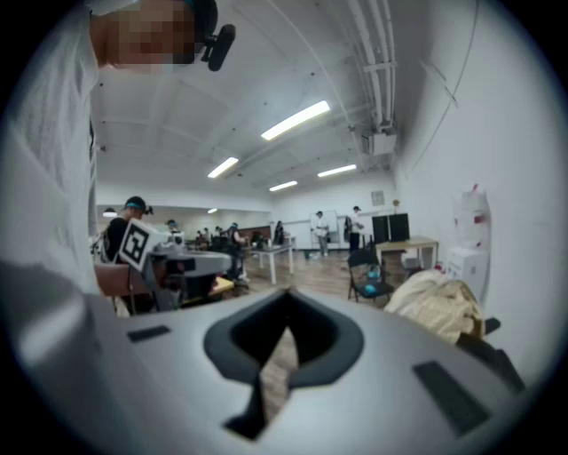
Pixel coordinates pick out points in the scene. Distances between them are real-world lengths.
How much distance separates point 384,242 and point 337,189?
11.913 feet

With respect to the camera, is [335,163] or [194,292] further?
[335,163]

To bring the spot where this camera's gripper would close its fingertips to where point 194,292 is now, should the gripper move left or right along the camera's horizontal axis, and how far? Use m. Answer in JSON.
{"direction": "left", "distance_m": 0.166}

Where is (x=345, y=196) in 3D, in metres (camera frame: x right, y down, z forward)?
(2.338, -1.086, 5.061)

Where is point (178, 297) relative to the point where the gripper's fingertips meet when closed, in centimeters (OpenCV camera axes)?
(-17.6, 7.1, 6.7)

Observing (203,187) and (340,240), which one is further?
(340,240)

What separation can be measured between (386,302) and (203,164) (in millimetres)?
6042

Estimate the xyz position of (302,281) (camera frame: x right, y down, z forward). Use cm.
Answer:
(33.7, 128.7, 286.9)

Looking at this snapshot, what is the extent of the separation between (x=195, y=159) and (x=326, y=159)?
4373mm

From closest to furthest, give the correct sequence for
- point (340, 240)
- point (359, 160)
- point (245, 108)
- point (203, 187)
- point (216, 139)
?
1. point (245, 108)
2. point (216, 139)
3. point (359, 160)
4. point (203, 187)
5. point (340, 240)

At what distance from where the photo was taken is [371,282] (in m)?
1.46

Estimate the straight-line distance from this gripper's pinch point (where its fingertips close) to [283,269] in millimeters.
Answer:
3933

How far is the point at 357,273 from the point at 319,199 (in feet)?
11.85

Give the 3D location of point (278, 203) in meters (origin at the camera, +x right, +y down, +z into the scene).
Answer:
(-0.457, -1.027, 6.788)

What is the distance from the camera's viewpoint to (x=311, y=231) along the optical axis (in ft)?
19.02

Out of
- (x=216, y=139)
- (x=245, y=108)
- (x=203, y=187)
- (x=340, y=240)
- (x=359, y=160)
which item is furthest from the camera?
(x=340, y=240)

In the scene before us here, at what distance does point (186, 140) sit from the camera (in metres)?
2.78

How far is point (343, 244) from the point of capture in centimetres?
527.9

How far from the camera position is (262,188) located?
21.053ft

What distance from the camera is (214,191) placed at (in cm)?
467.9

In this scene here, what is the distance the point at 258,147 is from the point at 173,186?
10.233ft

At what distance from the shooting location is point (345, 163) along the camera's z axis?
423.1cm

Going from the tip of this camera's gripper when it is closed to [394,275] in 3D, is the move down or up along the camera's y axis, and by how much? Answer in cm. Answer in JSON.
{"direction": "down", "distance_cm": 101.1}

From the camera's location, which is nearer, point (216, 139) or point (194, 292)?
point (194, 292)

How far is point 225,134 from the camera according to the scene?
2895 millimetres

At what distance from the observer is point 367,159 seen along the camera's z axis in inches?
149.36

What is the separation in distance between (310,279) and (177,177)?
16.982 ft
